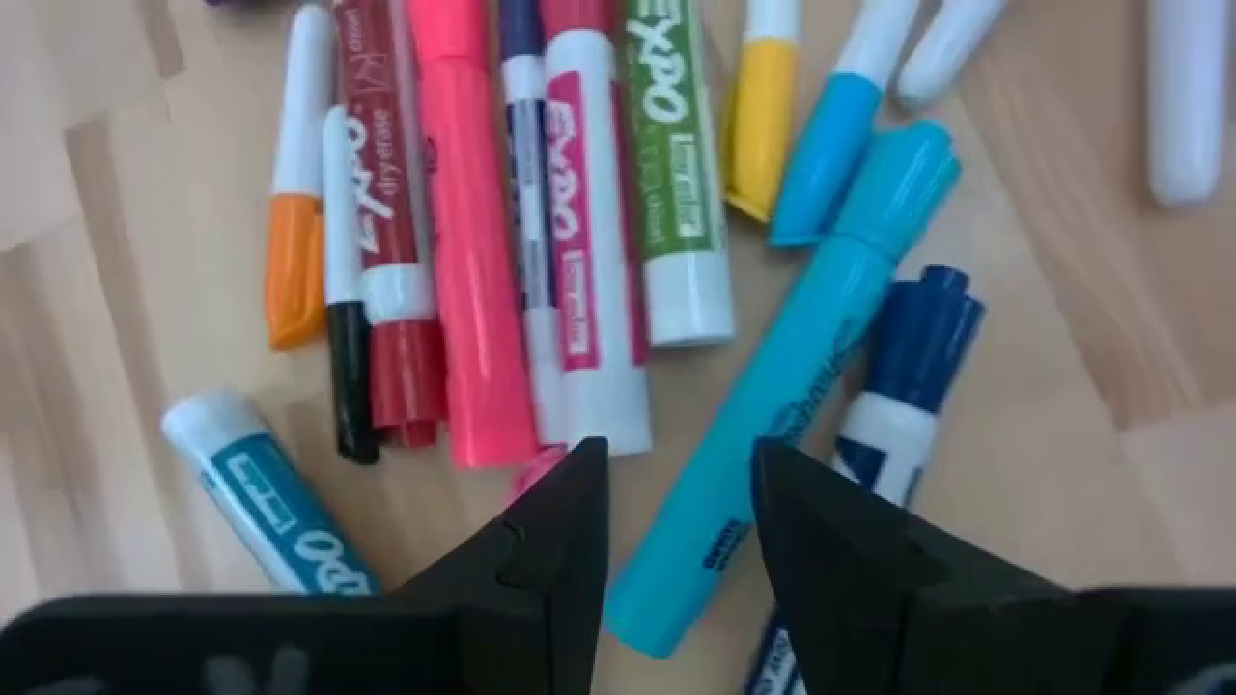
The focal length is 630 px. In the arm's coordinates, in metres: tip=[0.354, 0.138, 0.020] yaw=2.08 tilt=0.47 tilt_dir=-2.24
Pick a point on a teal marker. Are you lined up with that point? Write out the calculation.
Teal marker: at (785, 387)
Spot straight below the gripper: (690, 450)
Offset right in the picture ≈ 0.019 m
Offset up in the picture ≈ 0.012 m
Picture right, in the arm's axes = (cos(yaw), sin(yaw)) = (cos(2.08), sin(2.08)) = (-0.487, 0.873)
Picture up, in the arm's axes = (-sin(yaw), cos(yaw)) = (-0.873, -0.487)
Move = offset right × picture right + offset up × picture up = 0.019 × (-0.487, 0.873) + 0.012 × (-0.873, -0.487) = (-0.020, 0.011) m
Goal = tip + move = (0.354, 0.138) + (-0.020, 0.011) = (0.334, 0.149) m
Length of the move = √((-0.020)² + 0.011²) = 0.023 m
Lined up (within 0.02 m)? 0.023 ≥ 0.02, so no
